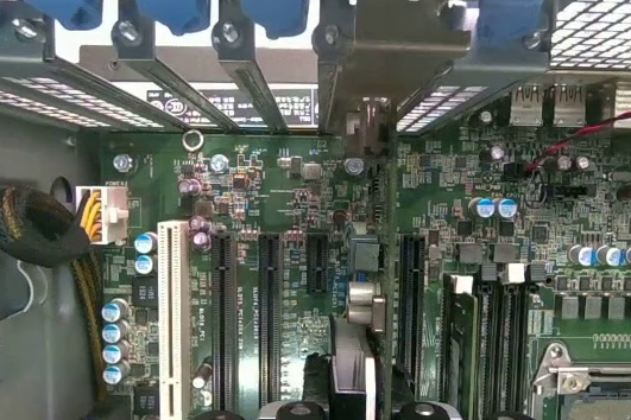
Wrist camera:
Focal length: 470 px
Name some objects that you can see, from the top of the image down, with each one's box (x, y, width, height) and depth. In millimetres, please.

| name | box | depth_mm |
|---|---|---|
| white power connector | [76, 185, 52, 61] | 188 |
| blue silver capacitor | [468, 197, 28, 21] | 196 |
| blue silver capacitor | [496, 198, 22, 21] | 196 |
| blue silver capacitor | [133, 231, 25, 24] | 197 |
| black expansion slot | [305, 233, 24, 61] | 198 |
| black expansion slot | [258, 234, 25, 172] | 196 |
| black expansion slot | [212, 235, 26, 177] | 195 |
| black expansion slot | [397, 235, 28, 164] | 198 |
| blue silver capacitor | [101, 320, 29, 23] | 197 |
| blue silver capacitor | [102, 361, 28, 25] | 198 |

